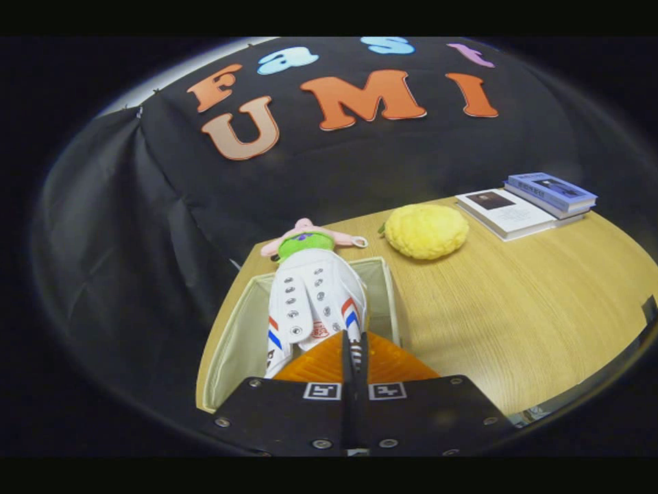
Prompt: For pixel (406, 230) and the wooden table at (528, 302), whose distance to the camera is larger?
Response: Pixel (406, 230).

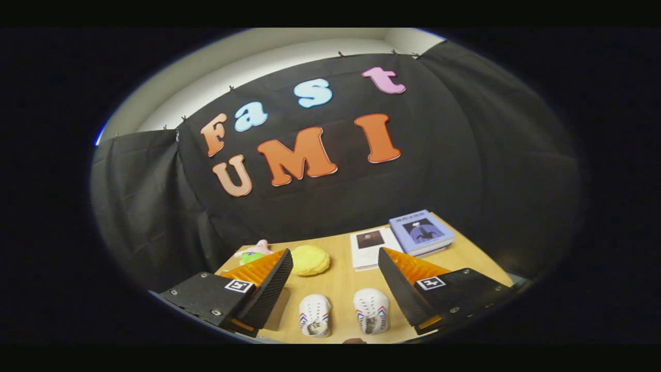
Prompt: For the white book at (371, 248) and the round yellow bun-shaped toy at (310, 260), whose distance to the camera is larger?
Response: The white book.

